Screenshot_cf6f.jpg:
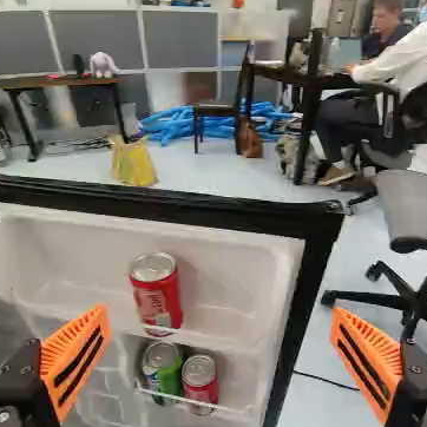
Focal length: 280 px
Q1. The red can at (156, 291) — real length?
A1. Around 9.5 cm long.

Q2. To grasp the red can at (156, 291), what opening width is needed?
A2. Roughly 5.5 cm.

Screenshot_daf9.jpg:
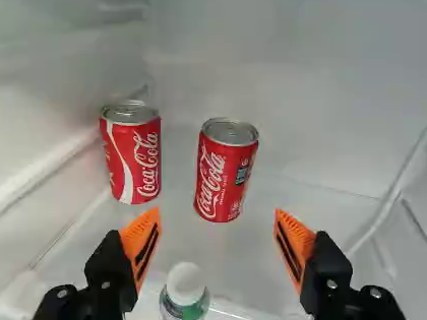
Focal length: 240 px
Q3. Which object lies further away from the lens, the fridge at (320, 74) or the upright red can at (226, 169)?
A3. The fridge is the farther one.

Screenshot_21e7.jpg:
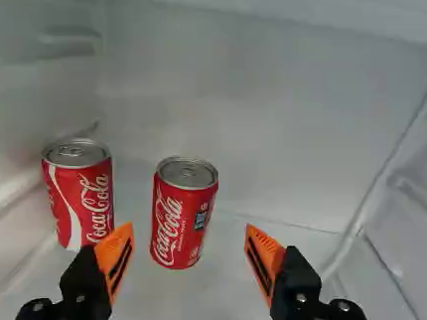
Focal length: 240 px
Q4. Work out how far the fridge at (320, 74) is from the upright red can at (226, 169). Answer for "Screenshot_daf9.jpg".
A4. Looks like 16.9 cm.

